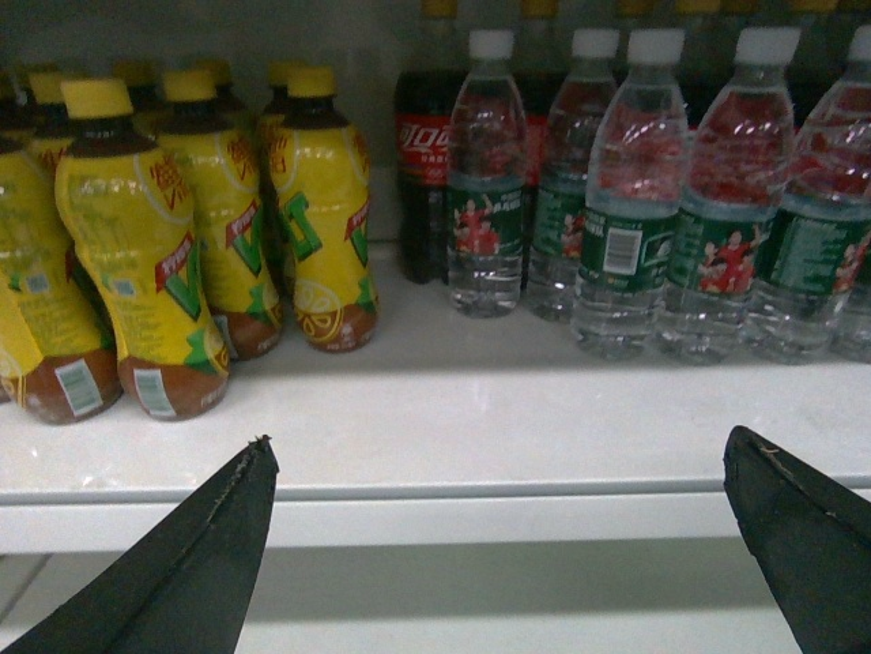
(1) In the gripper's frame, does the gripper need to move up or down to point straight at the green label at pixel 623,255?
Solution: down
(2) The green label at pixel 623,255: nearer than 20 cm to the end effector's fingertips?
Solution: no
